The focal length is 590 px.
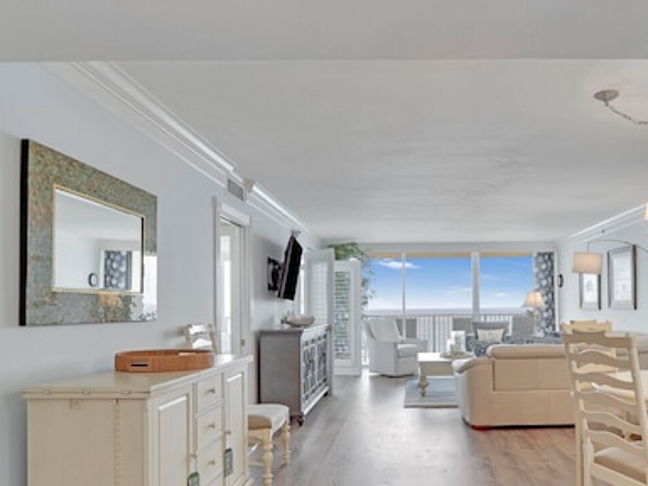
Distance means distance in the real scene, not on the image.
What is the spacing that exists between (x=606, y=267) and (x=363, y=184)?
14.8 ft

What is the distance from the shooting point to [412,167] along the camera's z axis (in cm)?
500

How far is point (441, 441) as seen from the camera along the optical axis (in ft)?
15.8

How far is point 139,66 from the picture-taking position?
9.84ft

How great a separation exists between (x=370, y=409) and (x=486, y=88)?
169 inches

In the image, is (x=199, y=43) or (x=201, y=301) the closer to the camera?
(x=199, y=43)

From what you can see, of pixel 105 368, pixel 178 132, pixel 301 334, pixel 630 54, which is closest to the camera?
pixel 630 54

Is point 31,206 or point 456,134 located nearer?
point 31,206

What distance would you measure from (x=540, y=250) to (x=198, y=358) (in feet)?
30.3

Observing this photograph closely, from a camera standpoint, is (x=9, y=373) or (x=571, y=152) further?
(x=571, y=152)

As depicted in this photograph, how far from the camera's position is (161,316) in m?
3.72

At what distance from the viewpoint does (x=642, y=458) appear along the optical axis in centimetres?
243

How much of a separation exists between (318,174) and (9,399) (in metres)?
3.40

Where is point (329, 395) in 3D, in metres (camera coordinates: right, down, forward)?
(0.09, 1.94, 7.49)

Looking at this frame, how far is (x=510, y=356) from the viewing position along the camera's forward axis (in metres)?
5.23

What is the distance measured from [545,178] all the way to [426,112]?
228 cm

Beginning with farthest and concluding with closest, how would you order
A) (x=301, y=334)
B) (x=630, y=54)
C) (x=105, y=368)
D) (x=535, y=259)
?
(x=535, y=259)
(x=301, y=334)
(x=105, y=368)
(x=630, y=54)

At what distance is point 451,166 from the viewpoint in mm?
4902

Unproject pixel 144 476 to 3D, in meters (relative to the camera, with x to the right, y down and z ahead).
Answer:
(-0.66, 0.87, 2.26)

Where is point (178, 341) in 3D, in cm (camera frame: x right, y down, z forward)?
(-92, 64, 395)

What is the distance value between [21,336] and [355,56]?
1661 mm

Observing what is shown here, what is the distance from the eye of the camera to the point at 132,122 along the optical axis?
3.40m

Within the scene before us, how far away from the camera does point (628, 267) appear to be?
7.41 m
